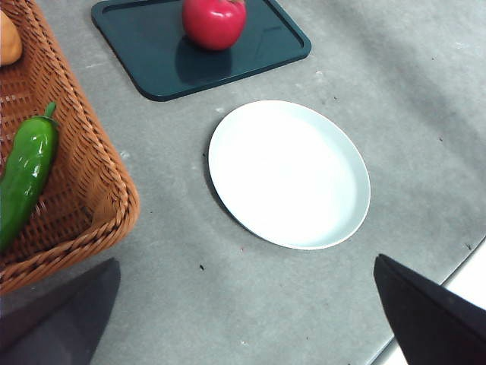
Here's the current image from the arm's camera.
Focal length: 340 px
- If a detector's box slid from the green pepper at pixel [29, 161] onto the tomato at pixel [213, 23] by mistake, did it slide left or right?
- Right
- Would pulling the tomato at pixel [213, 23] toward the green pepper at pixel [29, 161] mean dragging it to the left in the image?
- Yes
- Suppose a sound pulse were emitted from the camera. Which would it hit later, the green pepper at pixel [29, 161] or the tomato at pixel [213, 23]?
- The tomato
- A shout from the camera bounces off each object. Which of the tomato at pixel [213, 23] or the green pepper at pixel [29, 161] sends its echo back quicker?
- The green pepper
